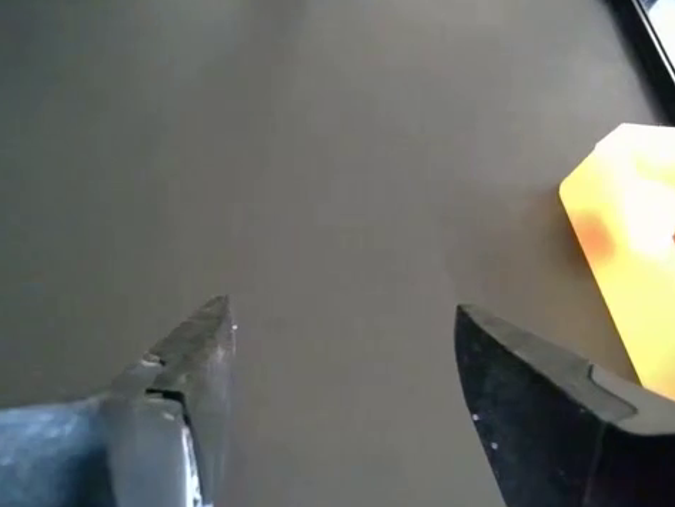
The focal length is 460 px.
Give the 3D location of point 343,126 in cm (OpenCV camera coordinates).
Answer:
(0.4, -9.5, 34.8)

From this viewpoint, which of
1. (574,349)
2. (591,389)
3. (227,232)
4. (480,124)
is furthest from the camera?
(480,124)

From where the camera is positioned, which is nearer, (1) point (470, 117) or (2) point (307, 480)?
(2) point (307, 480)

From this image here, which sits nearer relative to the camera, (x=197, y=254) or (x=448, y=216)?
(x=197, y=254)

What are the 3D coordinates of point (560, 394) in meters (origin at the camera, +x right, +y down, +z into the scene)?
(0.031, 0.019, 0.065)

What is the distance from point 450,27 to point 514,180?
179mm

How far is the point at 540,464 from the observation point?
0.07 m

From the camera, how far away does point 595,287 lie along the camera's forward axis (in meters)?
0.37

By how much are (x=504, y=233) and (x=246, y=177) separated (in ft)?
0.65

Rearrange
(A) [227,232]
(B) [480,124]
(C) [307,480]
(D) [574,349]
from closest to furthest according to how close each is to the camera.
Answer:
(C) [307,480] → (A) [227,232] → (D) [574,349] → (B) [480,124]

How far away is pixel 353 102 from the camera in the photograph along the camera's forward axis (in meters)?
0.36

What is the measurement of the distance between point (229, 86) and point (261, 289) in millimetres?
155

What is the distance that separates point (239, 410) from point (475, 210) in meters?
0.23

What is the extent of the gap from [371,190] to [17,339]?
0.23 metres

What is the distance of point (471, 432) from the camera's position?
0.28 metres

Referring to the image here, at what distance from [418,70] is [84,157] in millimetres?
283

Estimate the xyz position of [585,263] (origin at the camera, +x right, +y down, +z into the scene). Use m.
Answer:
(0.198, 0.008, 0.378)

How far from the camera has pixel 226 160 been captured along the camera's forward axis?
0.30 metres

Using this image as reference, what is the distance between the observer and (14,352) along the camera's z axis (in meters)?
0.21

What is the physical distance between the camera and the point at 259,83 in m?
0.34

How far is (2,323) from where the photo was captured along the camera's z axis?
0.22 m

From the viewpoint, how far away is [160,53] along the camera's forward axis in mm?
321

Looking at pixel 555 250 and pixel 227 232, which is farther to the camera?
pixel 555 250
